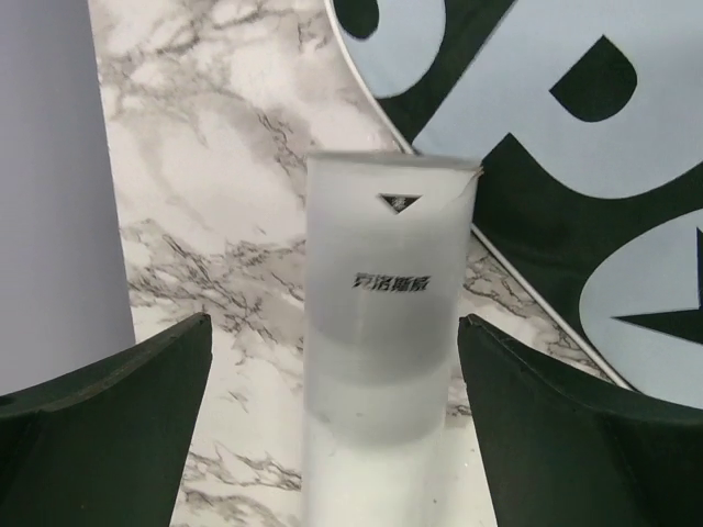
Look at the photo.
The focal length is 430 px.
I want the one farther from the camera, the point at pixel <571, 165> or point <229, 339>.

Point <229, 339>

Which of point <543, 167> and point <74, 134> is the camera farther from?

Point <74, 134>

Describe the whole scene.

Two dark gripper fingers reach in from the bottom corners on either side of a pale, translucent tube-like item with black printing. It lies on a white surface with grey marbling. A dark green and pale panel with bold shapes fills the upper right, and a plain grey area runs down the left edge.

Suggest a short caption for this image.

Gripper over a translucent white tube

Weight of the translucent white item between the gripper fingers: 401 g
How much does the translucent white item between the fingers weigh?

401 g

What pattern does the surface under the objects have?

It has a marble-like pattern of irregular grey veins on white.

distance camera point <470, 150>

167 mm

